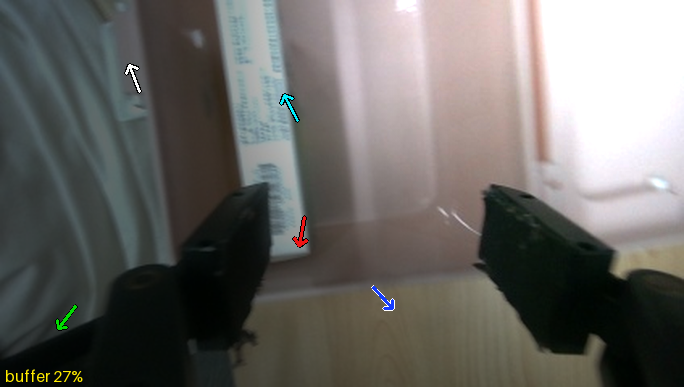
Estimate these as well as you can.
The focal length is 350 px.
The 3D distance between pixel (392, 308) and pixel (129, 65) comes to twenty-four centimetres.
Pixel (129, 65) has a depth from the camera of fourteen centimetres.
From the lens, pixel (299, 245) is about eighteen centimetres away.
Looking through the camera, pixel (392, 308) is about twenty-eight centimetres away.
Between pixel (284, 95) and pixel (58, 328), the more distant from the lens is pixel (58, 328).
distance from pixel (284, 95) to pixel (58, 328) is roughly twenty-seven centimetres
